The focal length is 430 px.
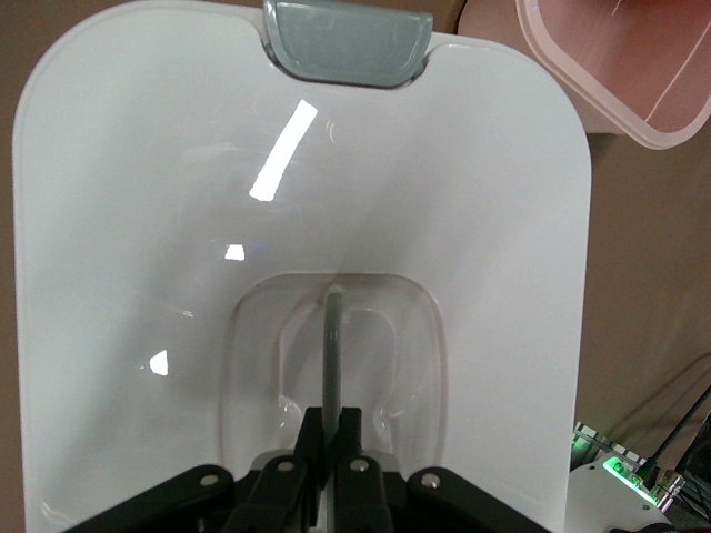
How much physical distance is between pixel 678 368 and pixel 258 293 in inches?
29.24

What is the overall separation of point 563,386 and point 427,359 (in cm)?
7.1

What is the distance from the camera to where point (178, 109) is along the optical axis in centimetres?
15.7

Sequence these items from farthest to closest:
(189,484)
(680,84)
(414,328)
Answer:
(680,84) > (414,328) > (189,484)

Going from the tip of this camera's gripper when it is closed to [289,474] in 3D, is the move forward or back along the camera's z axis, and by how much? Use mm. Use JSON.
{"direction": "back", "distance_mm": 51}

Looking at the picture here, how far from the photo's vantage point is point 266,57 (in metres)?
0.16

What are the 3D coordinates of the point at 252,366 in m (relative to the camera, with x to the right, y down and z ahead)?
(-0.047, 0.042, 0.190)

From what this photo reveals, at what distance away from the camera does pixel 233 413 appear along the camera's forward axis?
0.624 ft

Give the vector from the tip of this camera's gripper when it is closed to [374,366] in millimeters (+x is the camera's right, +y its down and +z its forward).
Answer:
(18, -18, 35)

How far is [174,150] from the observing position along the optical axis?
163mm

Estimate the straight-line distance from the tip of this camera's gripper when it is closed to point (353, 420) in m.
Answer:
0.02

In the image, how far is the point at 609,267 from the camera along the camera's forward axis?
57.1 cm

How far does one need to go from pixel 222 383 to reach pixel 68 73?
0.13m

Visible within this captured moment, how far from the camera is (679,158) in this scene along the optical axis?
56.6cm

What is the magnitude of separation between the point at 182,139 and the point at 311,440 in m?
0.12

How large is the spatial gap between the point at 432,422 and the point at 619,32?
50.6 cm

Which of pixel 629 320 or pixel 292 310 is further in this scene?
pixel 629 320

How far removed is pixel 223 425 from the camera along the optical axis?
0.621ft

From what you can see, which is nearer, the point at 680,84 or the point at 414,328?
the point at 414,328

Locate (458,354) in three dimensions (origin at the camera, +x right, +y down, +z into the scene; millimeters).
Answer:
(47, 40, 205)

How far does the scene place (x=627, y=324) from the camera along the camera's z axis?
609mm

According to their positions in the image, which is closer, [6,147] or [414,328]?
[414,328]

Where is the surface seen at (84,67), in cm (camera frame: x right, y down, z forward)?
(-9.1, -6.8, 14.2)

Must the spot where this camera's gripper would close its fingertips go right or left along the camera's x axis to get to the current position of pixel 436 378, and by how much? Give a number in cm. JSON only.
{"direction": "right", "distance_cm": 4.7}

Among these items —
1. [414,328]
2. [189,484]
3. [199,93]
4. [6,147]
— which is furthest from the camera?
[6,147]

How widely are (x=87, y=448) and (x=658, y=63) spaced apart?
57.5cm

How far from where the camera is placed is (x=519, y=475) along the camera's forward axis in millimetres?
216
